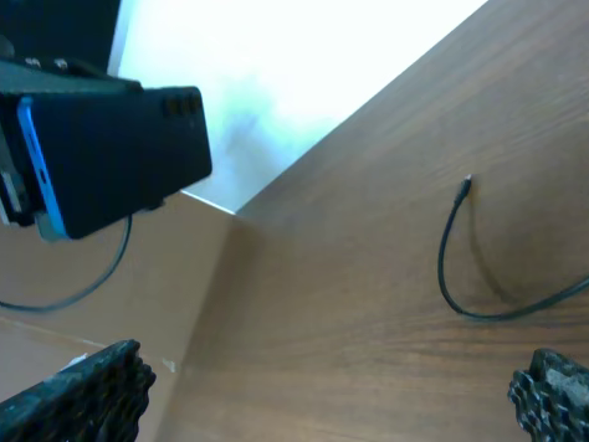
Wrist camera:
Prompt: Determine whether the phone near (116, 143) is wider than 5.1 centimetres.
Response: Yes.

